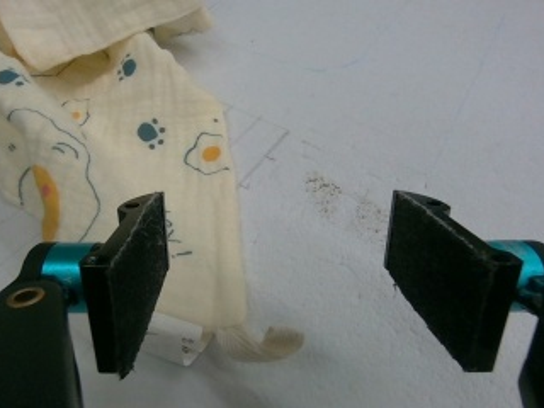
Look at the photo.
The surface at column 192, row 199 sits 0.17 m from the camera.
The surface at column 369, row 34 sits 0.28 m from the camera.
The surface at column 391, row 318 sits 0.14 m from the camera.
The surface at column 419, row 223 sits 0.08 m from the camera.
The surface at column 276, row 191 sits 0.18 m from the camera.
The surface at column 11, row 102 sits 0.16 m from the camera.
